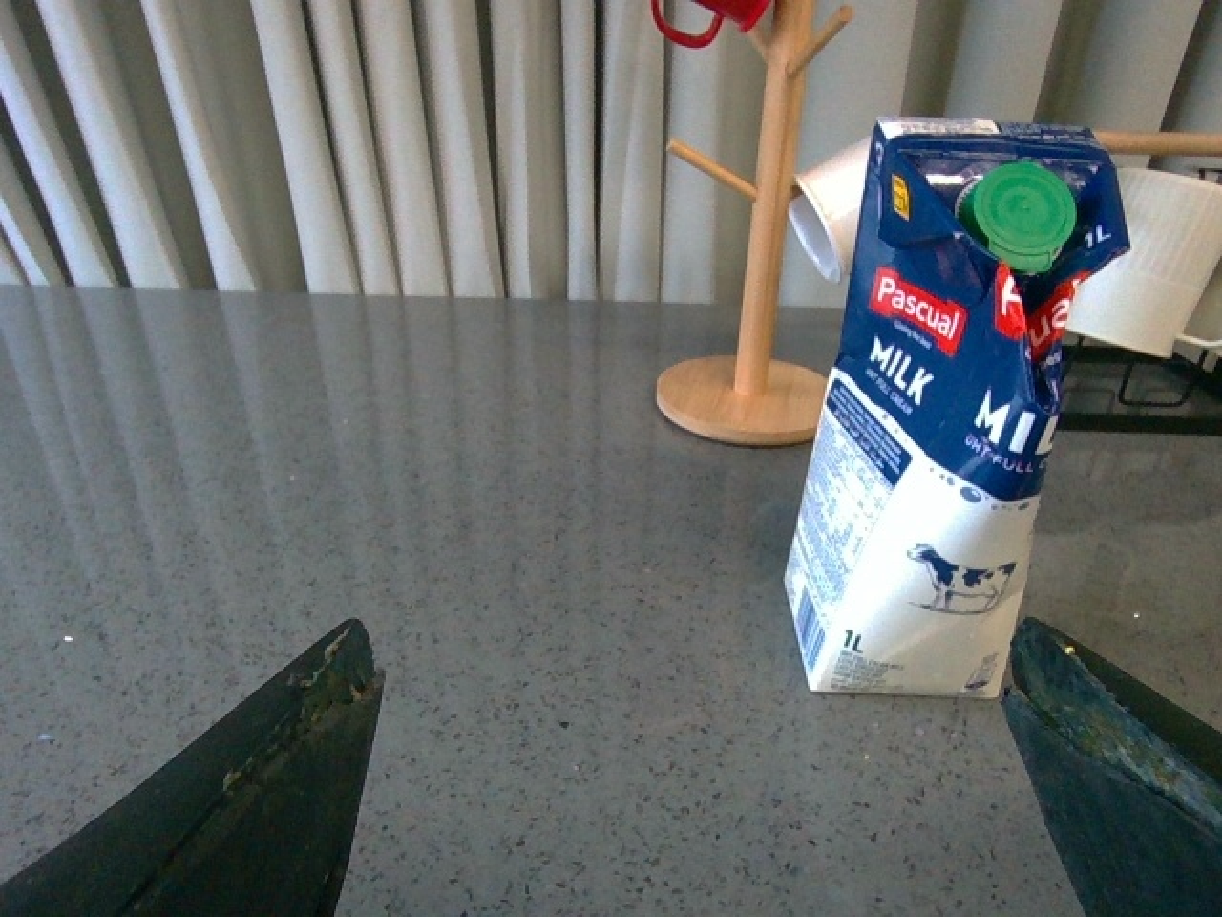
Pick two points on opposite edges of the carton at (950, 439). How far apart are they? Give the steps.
Actual span ≈ 20.0 cm
Edge pixels: (900, 692), (1013, 124)
Span in pixels = √((1013 - 900)² + (692 - 124)²) = 579 px
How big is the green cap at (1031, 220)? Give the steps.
Actual span ≈ 2.9 cm
Edge pixels: (984, 178), (1061, 247)
Span in pixels = √((1061 - 984)² + (247 - 178)²) = 103 px
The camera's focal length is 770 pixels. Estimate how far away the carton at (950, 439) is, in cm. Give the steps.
Distance = focal length × actual span / span in pixels = 770 × 20.0 / 579 = 26.6 cm
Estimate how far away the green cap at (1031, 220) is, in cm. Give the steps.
Distance = focal length × actual span / span in pixels = 770 × 2.9 / 103 = 21.7 cm
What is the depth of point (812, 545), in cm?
31.1
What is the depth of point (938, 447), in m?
0.234
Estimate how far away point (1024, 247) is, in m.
0.213
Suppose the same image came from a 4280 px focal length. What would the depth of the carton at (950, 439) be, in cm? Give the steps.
Distance = focal length × actual span / span in pixels = 4280 × 20.0 / 579 = 147.8 cm
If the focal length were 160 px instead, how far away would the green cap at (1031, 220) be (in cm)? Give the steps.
Distance = focal length × actual span / span in pixels = 160 × 2.9 / 103 = 4.5 cm
